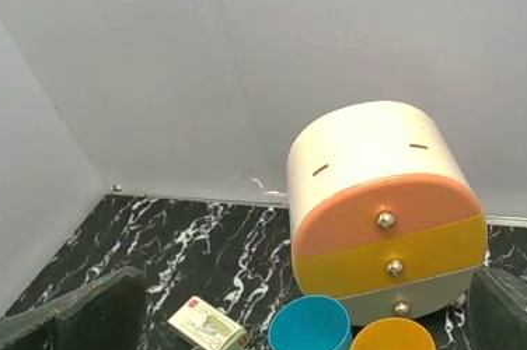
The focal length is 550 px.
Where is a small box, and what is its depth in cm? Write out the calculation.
Location: (202, 325)
Edges: (196, 347), (222, 313)
Span in pixels = √((222 - 196)² + (347 - 313)²) = 43 px
Real span ≈ 5.6 cm
Depth = focal length × real span / span in pixels = 550 × 5.6 / 43 = 71.6 cm
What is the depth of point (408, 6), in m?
0.688
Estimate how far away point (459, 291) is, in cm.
69.6
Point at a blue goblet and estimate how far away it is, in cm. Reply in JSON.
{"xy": [311, 329], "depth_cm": 61.0}
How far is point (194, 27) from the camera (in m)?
0.809
